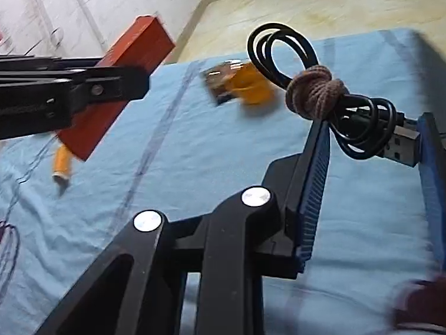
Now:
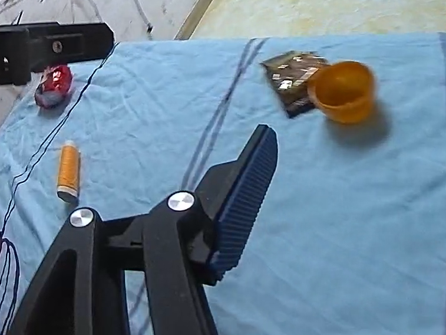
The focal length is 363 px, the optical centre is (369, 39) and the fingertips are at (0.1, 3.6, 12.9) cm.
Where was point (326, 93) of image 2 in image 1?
[240, 83]
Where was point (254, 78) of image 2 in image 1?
[197, 84]
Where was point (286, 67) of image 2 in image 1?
[218, 73]
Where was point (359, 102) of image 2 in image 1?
[257, 85]
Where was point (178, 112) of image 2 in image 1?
[143, 114]
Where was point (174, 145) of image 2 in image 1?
[139, 135]
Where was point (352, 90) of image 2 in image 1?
[255, 78]
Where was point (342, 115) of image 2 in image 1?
[250, 98]
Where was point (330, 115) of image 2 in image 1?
[244, 99]
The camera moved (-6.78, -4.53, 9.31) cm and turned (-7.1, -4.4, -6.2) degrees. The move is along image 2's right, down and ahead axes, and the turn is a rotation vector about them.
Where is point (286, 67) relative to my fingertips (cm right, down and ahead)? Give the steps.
In image 1: (218, 73)
Lens distortion: significant, but it mostly cancels in the depth
Corrected for the turn = (218, 73) rotated by (7.1, 4.4, 6.2) degrees = (250, 13)
Parallax in y = 13 - 67 = -54 px
Pixels from centre = 13 - 39 = -26 px
Depth = (focal length * move down - pixels from centre * move ahead) / parallax = (363 * (-4.53) - (-26) * 9.31) / (-54) = (-1644.39 - (-242.06)) / (-54) = -1402.33 / (-54) = 26.0 cm
Right of the camera: about -6.1 cm
Down from the camera: about 2.0 cm
From the fingertips = (right, down, depth) - fingertips = (-6.1, 2.0, 26.0) - (0.1, 3.6, 12.9) = (-6.2, -1.6, 13.1) cm
Between the fingers? no
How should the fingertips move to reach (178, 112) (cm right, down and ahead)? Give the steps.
In image 1: (143, 114)
Lens distortion: significant, but it mostly cancels in the depth
Corrected for the turn = (143, 114) rotated by (7.1, 4.4, 6.2) degrees = (179, 44)
Parallax in y = 44 - 112 = -68 px
Pixels from centre = 44 - 39 = 5 px
Depth = (focal length * move down - pixels from centre * move ahead) / parallax = (363 * (-4.53) - 5 * 9.31) / (-68) = (-1644.39 - 46.55) / (-68) = -1690.94 / (-68) = 24.9 cm
Right of the camera: about -14.8 cm
Down from the camera: about 5.6 cm
From the fingertips = (right, down, depth) - fingertips = (-14.8, 5.6, 24.9) - (0.1, 3.6, 12.9) = (-14.9, 2.0, 12.0) cm
Between the fingers? no
